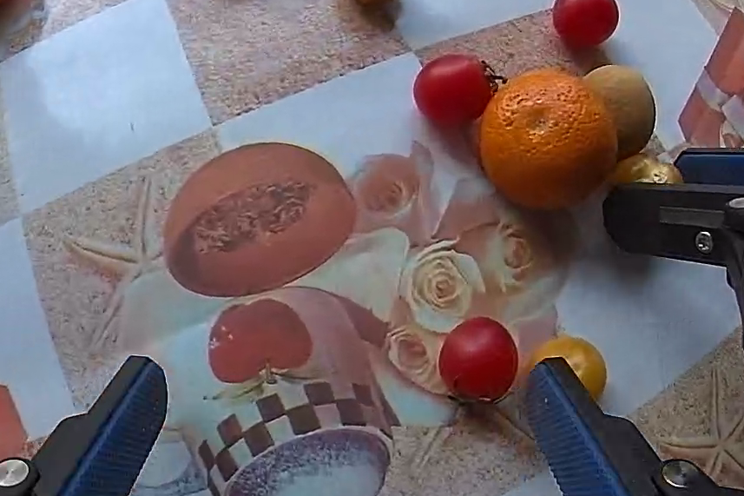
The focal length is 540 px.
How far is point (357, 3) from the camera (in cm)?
16.8
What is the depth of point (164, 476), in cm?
12.2
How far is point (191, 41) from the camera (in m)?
0.16
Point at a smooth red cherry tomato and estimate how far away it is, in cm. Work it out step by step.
Pixel: (453, 85)
Edges: (435, 124), (469, 54)
Size in pixels = √((469 − 435)² + (124 − 54)²) = 78 px
Actual size ≈ 2.2 cm
Depth = focal length × actual size / size in pixels = 540 × 2.2 / 78 = 15.2 cm
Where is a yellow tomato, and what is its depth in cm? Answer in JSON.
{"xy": [559, 344], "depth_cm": 12.5}
